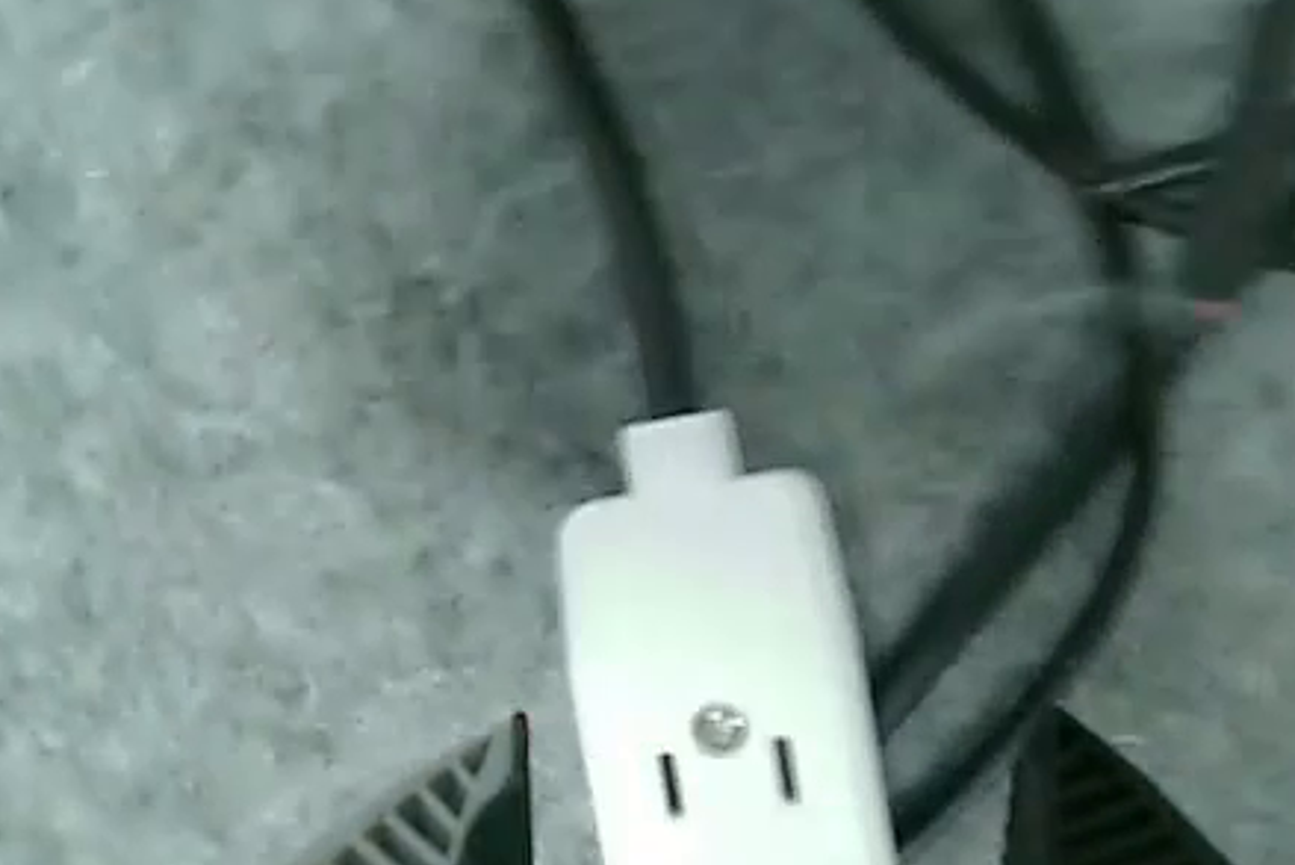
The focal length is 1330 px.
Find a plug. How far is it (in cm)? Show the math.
Pixel: (712, 627)
Edges: (577, 714), (866, 667)
Size in pixels = √((866 − 577)² + (714 − 667)²) = 293 px
True size ≈ 3.0 cm
Distance = focal length × true size / size in pixels = 1330 × 3.0 / 293 = 13.6 cm
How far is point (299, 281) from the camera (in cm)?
15.3
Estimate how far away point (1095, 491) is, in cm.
15.0
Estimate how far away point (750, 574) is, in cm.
13.4
